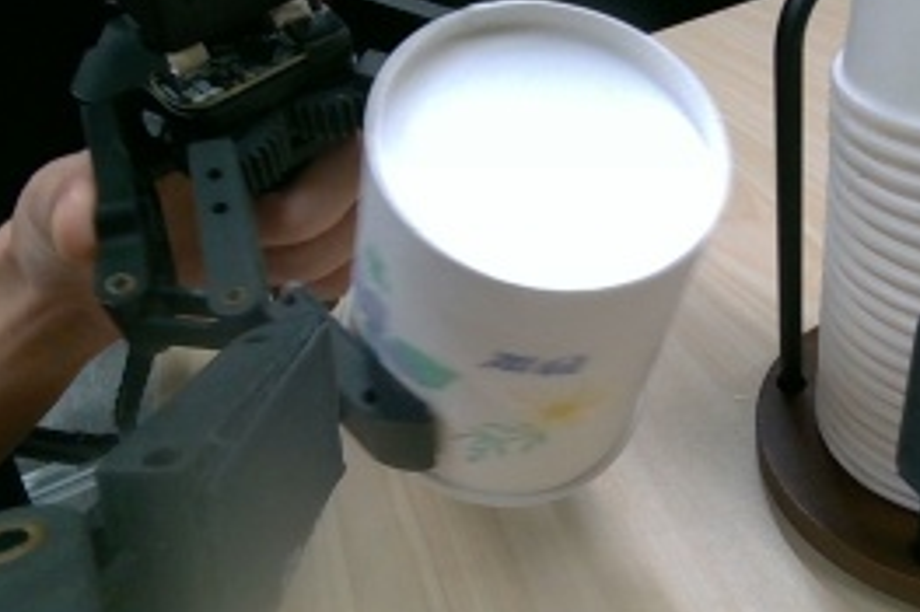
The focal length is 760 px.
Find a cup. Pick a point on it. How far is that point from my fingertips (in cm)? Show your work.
Where the fingertips would meet: at (611, 351), depth ≈ 11.2 cm
Cup: at (540, 239), depth ≈ 10.5 cm
Forward = object depth - fingertip depth = 10.5 - 11.2 = -0.7 cm
Right of the fingertips ≈ -1.0 cm
Down from the fingertips ≈ -1.6 cm
Straight-line distance = √(forward² + right² + down²) = √((-0.7)² + (-1.0)² + (-1.6)²) = 2.0 cm
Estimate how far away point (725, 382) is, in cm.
24.7
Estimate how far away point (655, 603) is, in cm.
19.1
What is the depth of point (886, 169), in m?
0.143
